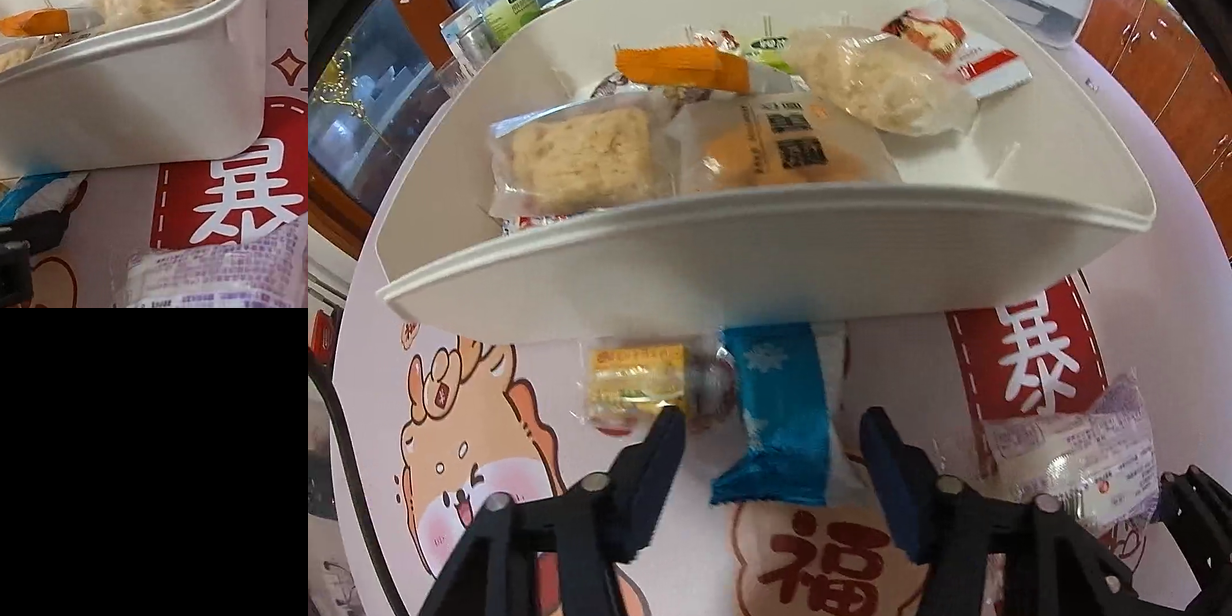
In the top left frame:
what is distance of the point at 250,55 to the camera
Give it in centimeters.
I'd say 12.8 centimeters.
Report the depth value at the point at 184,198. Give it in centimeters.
The depth is 16.9 centimeters.
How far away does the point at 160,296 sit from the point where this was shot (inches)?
The camera is 3.8 inches from the point at 160,296.
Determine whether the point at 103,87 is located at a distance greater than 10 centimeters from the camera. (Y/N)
Y.
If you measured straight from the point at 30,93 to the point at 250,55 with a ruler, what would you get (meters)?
Straight line: 0.092 meters.
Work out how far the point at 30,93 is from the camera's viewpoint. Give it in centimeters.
It's roughly 14.4 centimeters from the lens.
